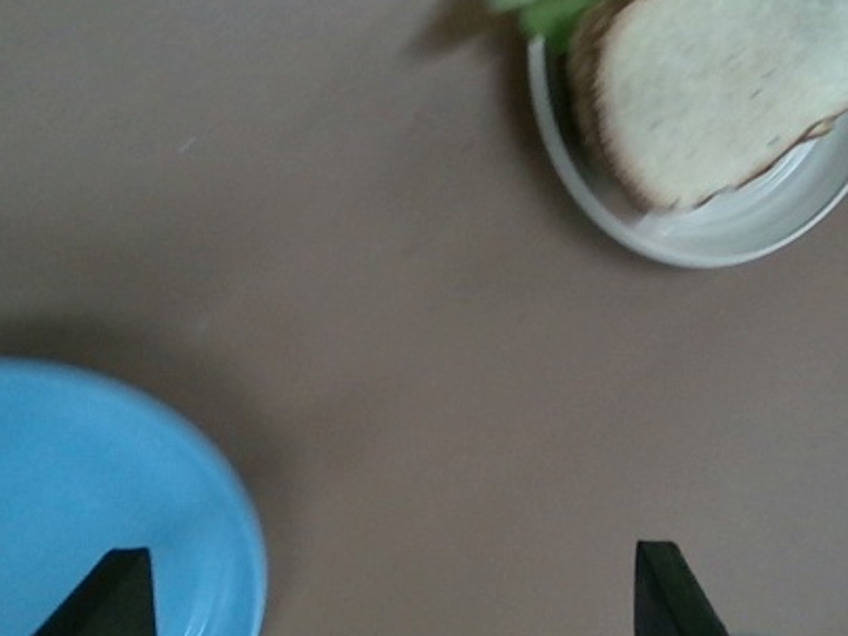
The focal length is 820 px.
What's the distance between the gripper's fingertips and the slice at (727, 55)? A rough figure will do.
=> Around 24 cm
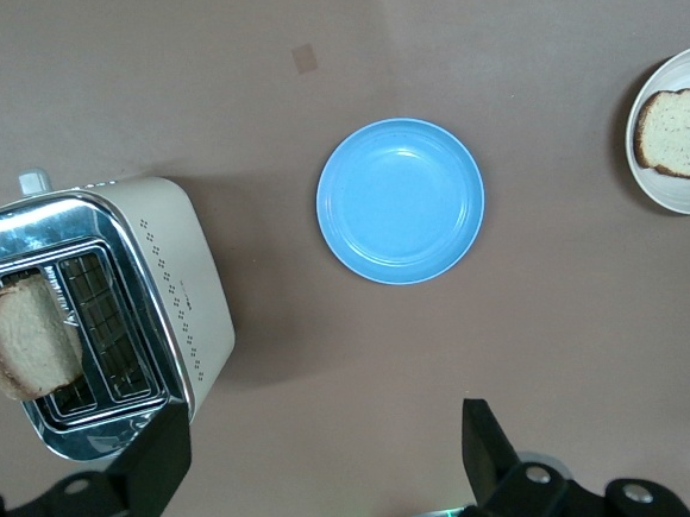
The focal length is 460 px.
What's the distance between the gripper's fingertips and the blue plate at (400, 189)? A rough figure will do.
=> Around 42 cm
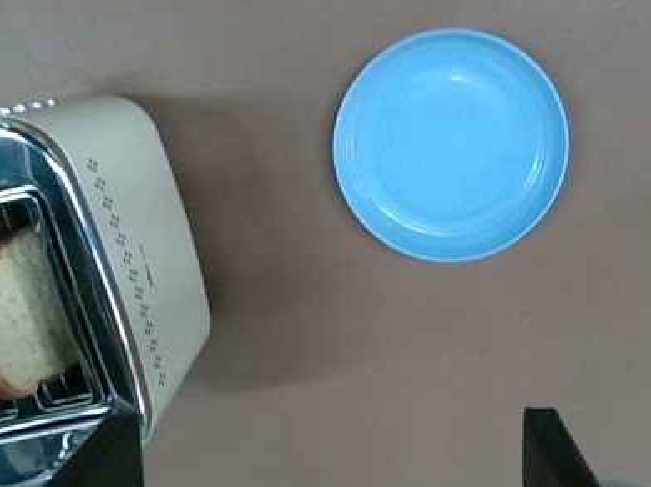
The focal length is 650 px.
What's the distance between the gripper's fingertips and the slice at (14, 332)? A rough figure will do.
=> Around 32 cm
